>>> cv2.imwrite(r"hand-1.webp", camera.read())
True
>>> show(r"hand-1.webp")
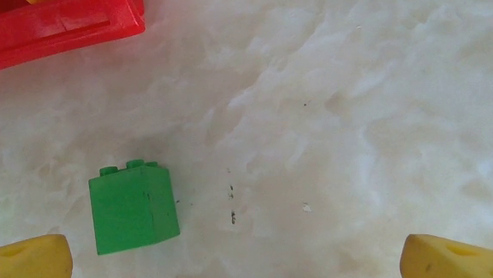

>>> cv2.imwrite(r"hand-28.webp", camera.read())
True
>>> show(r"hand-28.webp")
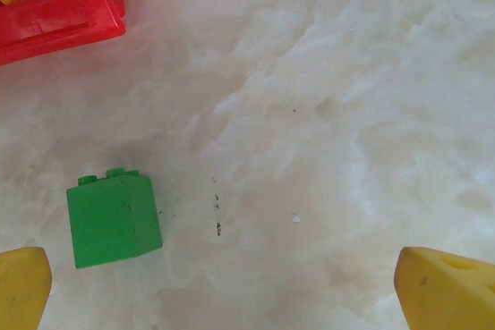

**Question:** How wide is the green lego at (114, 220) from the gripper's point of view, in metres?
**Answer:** 0.043

